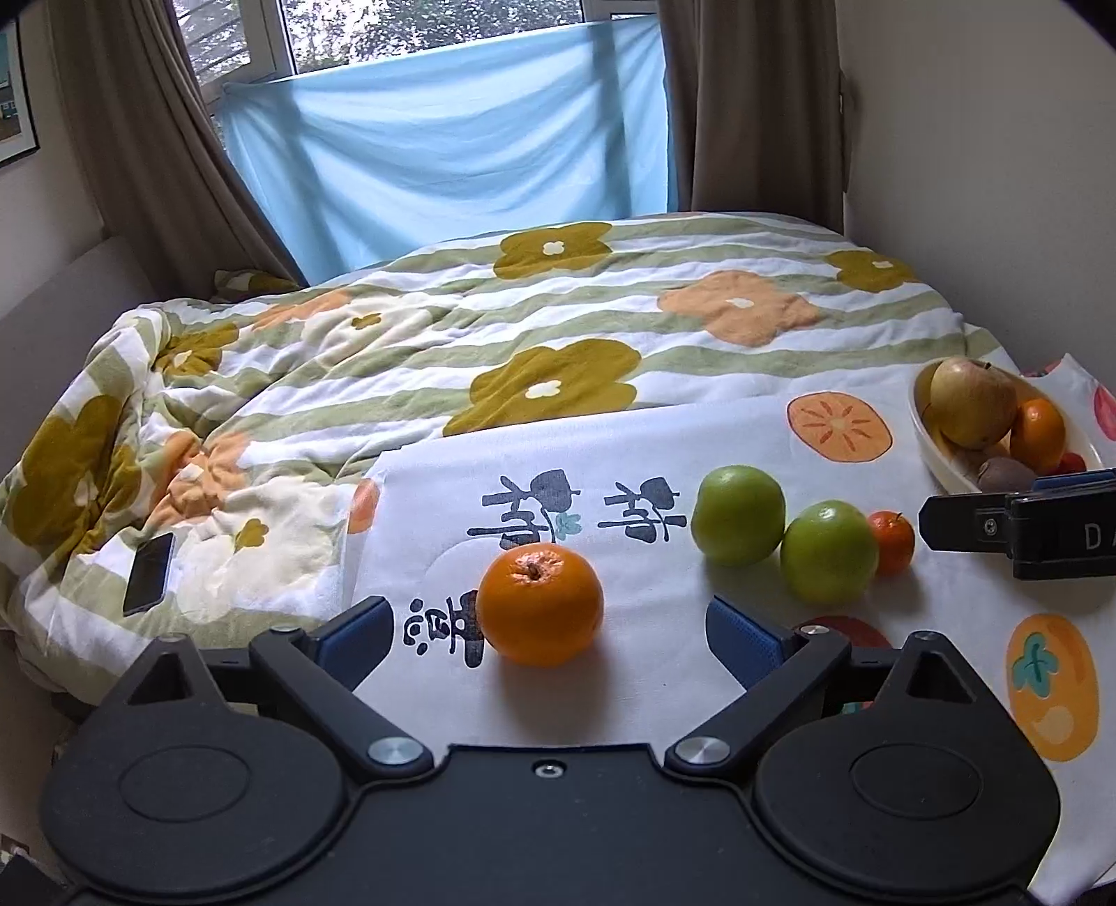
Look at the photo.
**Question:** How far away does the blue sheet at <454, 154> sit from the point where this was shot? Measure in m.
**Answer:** Somewhere near 1.270 m.

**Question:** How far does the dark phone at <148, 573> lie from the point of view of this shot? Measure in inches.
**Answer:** 22.3 in, roughly.

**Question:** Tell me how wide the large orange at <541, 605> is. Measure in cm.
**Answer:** Around 6.0 cm across.

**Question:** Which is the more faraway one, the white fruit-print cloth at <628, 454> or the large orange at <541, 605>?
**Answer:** The white fruit-print cloth is further.

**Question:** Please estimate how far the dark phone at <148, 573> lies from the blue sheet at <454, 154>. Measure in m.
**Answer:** That's roughly 1.323 m.

